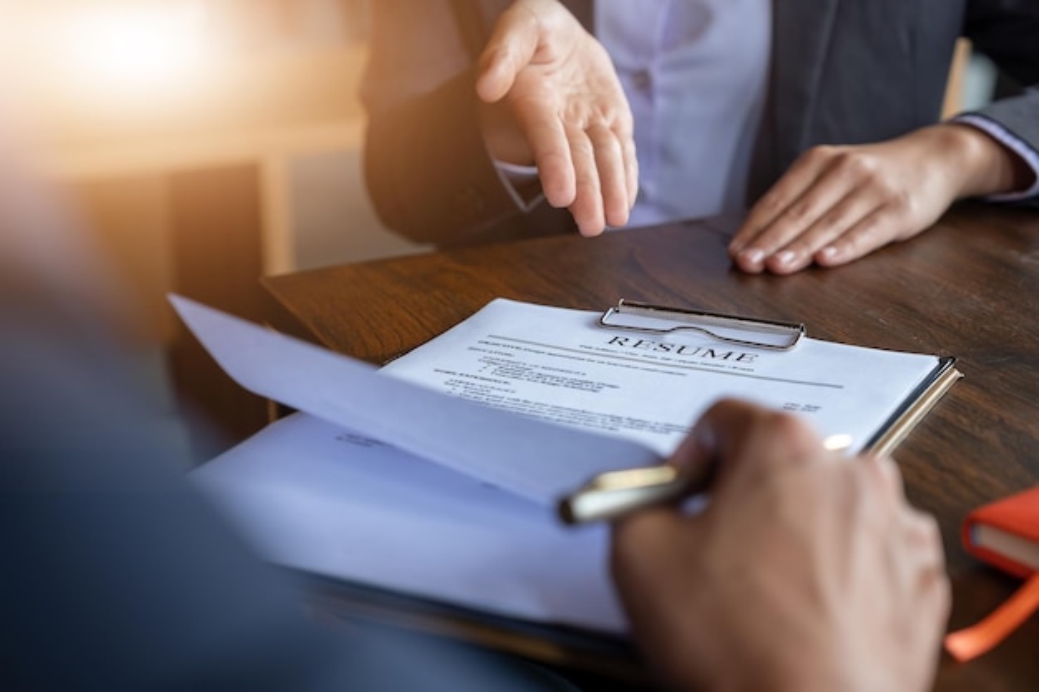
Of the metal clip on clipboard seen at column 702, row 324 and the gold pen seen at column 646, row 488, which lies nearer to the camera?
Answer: gold pen
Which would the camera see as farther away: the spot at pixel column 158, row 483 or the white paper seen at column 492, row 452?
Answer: white paper seen at column 492, row 452
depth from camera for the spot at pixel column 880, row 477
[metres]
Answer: 0.655
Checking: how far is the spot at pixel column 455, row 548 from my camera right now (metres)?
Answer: 0.704
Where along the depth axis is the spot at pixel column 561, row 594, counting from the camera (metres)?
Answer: 0.680
